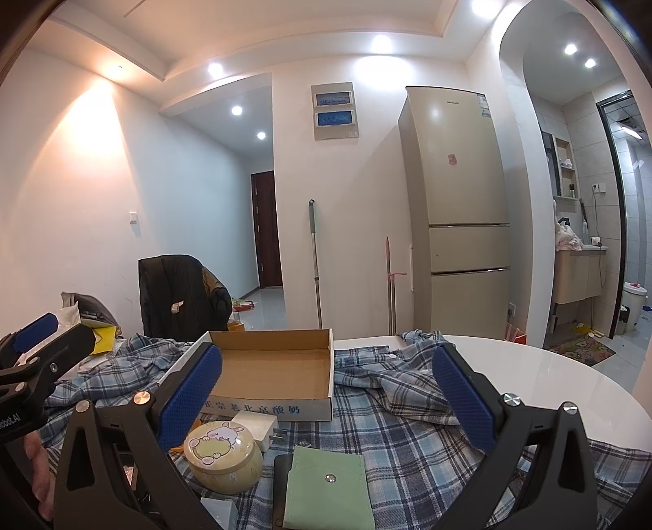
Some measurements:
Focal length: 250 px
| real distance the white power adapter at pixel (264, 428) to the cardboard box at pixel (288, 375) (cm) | 14 |
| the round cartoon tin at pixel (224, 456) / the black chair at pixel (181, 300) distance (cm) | 147 |
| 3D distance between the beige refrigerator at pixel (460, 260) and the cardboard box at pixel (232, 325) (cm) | 199 |
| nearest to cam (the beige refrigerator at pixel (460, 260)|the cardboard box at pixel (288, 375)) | cardboard box |
